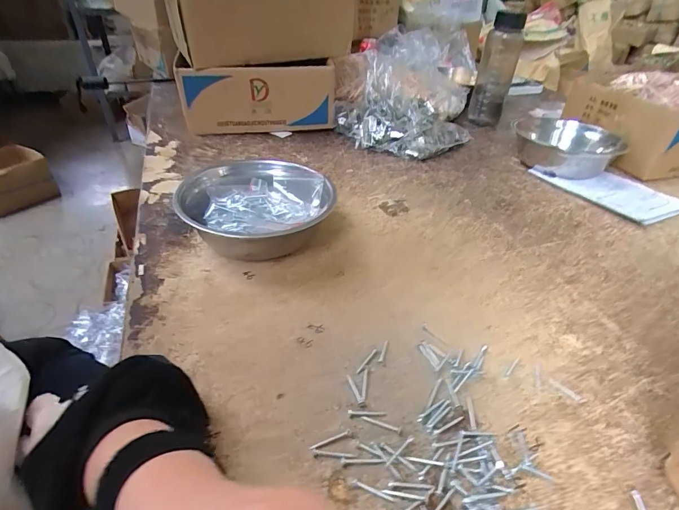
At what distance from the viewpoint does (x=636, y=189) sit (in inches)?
27.23

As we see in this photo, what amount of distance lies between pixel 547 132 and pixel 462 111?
0.922 feet

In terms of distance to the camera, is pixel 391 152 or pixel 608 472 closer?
pixel 608 472

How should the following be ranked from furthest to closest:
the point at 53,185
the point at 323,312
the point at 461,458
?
1. the point at 53,185
2. the point at 323,312
3. the point at 461,458

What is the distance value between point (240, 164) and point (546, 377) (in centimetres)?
47.3

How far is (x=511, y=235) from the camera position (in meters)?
0.562

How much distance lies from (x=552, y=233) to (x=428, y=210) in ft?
0.618

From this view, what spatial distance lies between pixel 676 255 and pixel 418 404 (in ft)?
1.607

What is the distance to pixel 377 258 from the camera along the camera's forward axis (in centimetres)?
50.4

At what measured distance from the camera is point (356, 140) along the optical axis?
80.3 cm

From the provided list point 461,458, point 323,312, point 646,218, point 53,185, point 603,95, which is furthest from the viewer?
point 53,185

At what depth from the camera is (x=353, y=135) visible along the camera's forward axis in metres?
0.819

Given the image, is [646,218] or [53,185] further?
[53,185]

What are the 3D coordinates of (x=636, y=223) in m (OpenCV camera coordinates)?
(0.483, -0.052, 0.611)

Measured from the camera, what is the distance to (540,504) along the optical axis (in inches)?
11.04

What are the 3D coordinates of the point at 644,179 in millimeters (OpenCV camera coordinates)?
(588, -145, 727)

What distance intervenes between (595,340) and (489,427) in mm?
181

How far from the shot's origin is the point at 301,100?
82.5 cm

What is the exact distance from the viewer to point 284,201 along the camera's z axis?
49.9 centimetres

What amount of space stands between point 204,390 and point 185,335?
7.2 cm

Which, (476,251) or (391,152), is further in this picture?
(391,152)

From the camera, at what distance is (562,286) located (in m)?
0.478

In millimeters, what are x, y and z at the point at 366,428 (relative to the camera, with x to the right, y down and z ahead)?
(23, 146, 317)
